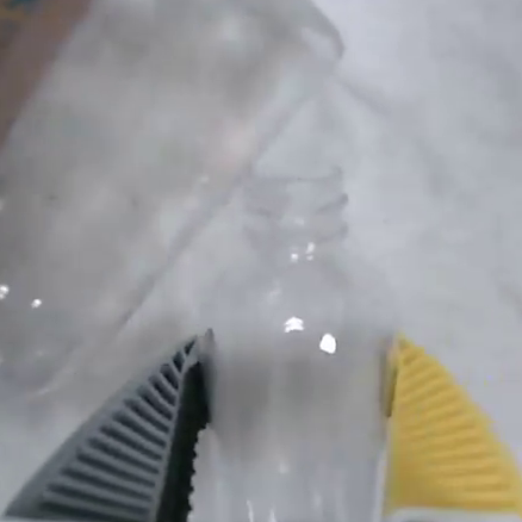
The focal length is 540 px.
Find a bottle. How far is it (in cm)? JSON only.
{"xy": [26, 283], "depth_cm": 12.0}
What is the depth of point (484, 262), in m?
0.119
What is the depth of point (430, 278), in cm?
12.0
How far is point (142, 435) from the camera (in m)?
0.094
